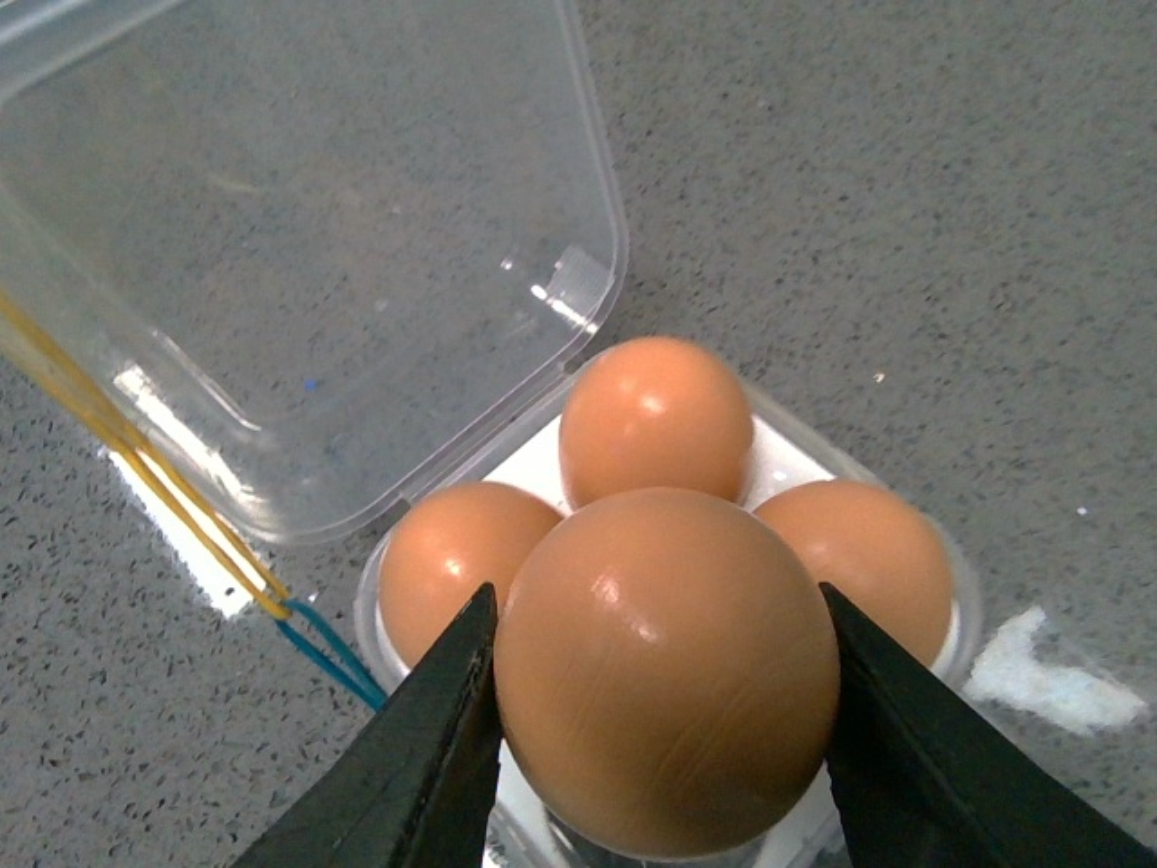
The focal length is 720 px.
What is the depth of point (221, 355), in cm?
23.4
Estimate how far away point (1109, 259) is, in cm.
20.7
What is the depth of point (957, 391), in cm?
19.1
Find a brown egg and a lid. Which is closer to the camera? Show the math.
Brown egg: pixel (669, 668), depth ~ 7.1 cm
Lid: pixel (319, 230), depth ~ 25.3 cm
Depths: 7.1 < 25.3
Closer: brown egg
